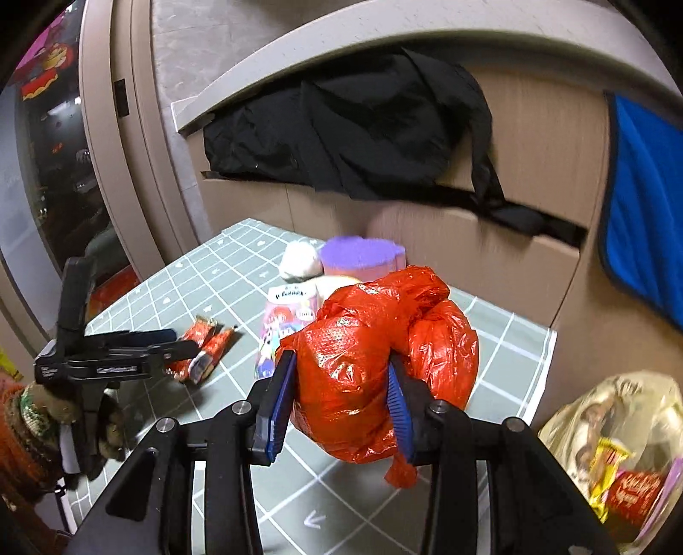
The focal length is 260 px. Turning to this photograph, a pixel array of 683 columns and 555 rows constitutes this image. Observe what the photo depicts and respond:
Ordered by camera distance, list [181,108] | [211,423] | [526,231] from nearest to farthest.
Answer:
[211,423] → [526,231] → [181,108]

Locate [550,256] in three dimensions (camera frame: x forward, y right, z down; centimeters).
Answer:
(19.3, 20.3, -3.2)

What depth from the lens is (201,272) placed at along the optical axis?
413mm

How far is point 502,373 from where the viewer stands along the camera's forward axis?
7.72 inches

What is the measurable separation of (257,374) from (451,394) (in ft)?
0.54

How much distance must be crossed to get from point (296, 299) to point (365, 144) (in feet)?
0.63

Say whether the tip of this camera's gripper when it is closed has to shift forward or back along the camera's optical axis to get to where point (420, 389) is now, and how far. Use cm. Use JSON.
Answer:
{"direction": "back", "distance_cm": 4.4}

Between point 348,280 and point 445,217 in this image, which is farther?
point 348,280

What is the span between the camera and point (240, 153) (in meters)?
0.43

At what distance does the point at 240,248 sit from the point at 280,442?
43.8 cm

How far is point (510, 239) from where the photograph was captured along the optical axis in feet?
0.72

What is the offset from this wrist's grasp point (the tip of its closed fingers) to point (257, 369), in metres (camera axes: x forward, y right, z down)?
(0.082, -0.073, 0.033)

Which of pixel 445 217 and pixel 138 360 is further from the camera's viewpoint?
pixel 445 217

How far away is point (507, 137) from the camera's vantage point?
167 mm

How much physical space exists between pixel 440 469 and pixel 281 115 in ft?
1.34

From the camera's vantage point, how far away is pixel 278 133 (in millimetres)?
336

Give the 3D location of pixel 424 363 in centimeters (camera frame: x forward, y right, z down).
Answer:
(10.6, 3.6, 3.2)

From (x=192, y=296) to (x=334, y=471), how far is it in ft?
1.06

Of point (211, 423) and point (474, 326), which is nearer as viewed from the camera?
point (211, 423)

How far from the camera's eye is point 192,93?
21.97 inches

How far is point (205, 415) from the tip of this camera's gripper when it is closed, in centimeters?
16.7

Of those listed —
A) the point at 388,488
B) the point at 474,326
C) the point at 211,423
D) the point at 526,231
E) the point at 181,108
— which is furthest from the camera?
the point at 181,108

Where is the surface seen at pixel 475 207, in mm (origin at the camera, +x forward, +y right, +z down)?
(234, 138, -84)

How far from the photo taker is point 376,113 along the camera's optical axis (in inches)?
9.09

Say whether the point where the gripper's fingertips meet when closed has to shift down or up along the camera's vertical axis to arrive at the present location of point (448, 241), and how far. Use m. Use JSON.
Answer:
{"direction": "up", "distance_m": 0.090}

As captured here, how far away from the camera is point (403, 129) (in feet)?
0.74

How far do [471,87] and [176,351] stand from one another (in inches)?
13.76
